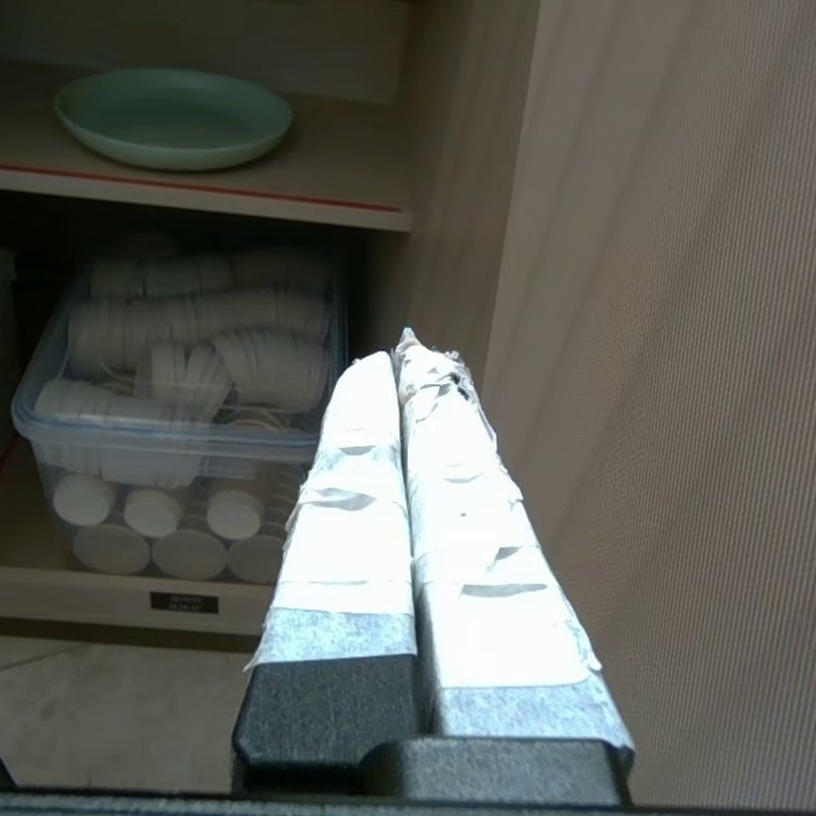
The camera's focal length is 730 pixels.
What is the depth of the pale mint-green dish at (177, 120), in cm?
61.5
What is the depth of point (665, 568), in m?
0.212
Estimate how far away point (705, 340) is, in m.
0.198
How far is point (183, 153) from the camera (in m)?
0.562
